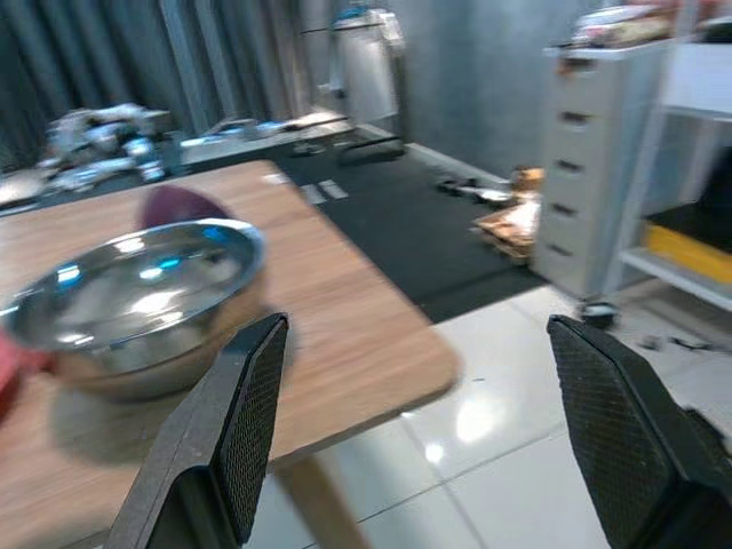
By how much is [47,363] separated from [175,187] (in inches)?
8.41

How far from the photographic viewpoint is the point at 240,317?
0.29m

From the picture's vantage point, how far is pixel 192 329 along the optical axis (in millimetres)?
259

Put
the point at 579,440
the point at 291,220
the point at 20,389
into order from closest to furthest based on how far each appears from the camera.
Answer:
the point at 579,440, the point at 20,389, the point at 291,220

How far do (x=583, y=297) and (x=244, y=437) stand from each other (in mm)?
1510

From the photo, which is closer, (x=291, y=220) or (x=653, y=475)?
(x=653, y=475)

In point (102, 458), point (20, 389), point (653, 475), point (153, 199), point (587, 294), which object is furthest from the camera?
point (587, 294)

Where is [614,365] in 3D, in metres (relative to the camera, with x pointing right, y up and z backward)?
(0.044, -0.017, -0.082)

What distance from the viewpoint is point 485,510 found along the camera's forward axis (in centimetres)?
90.1

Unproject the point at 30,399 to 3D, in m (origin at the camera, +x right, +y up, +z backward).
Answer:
(-0.227, -0.089, -0.311)

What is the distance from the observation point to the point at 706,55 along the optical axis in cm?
98.4

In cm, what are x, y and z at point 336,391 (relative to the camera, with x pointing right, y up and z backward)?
(-1.8, -7.6, -28.5)

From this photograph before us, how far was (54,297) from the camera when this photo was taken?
1.008ft

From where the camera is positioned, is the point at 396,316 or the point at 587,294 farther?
the point at 587,294

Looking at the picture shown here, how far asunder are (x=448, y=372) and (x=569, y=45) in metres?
1.24

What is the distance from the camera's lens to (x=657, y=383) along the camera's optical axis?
0.08 metres

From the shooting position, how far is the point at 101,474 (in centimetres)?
24.9

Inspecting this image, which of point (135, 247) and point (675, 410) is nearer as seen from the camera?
point (675, 410)

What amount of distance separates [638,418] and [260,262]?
0.871ft

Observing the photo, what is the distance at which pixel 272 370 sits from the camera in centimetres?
9.7

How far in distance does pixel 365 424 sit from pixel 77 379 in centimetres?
16.4

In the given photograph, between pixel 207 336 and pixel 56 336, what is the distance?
10.2cm

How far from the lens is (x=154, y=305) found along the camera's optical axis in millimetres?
324
